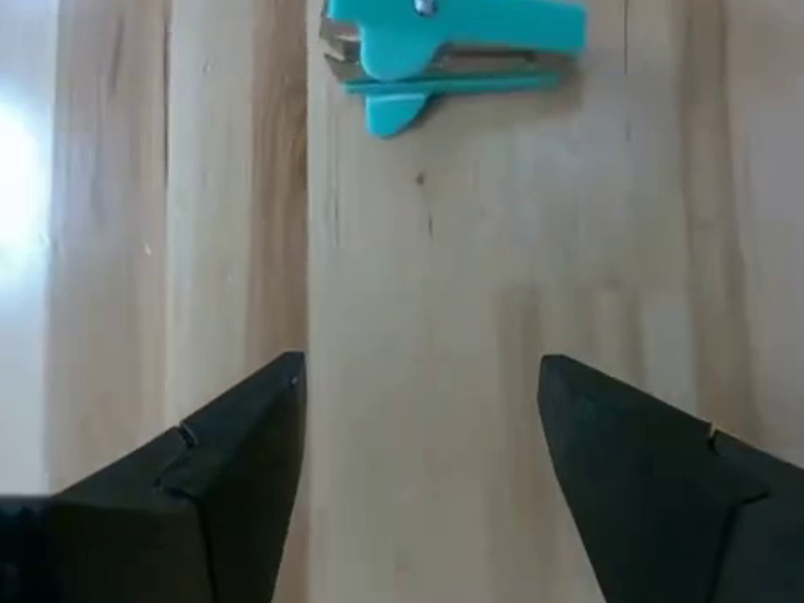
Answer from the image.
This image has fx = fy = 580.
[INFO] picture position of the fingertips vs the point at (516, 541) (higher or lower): higher
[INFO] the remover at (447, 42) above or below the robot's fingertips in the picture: above
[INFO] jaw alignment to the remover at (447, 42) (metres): right by 0.006 / up by 0.062
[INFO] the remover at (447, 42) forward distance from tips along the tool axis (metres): 0.032
